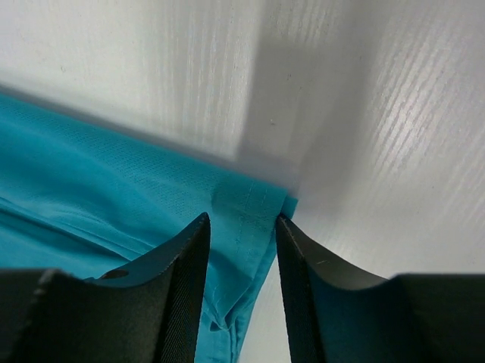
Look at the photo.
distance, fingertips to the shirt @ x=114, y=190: 8 cm
